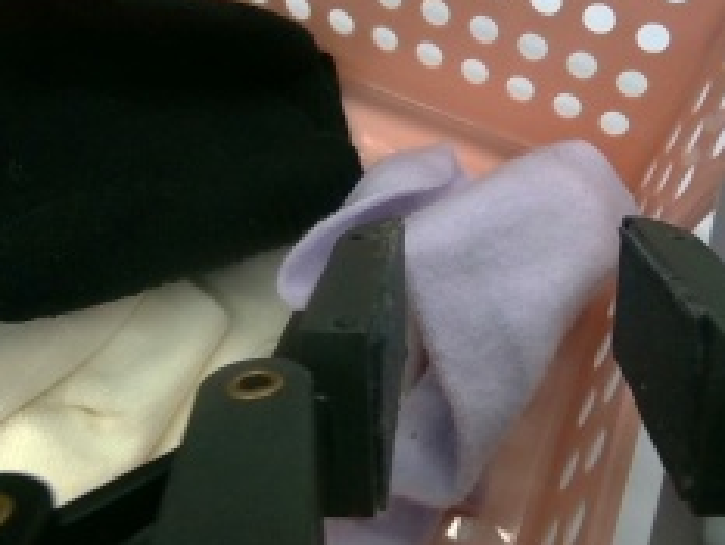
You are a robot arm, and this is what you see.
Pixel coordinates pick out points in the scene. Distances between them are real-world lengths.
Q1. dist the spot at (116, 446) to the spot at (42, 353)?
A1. around 2.5 cm

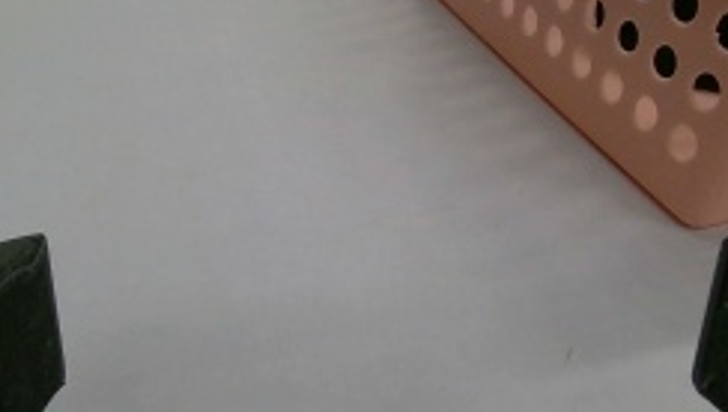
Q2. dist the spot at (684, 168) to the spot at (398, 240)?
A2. around 8.7 cm

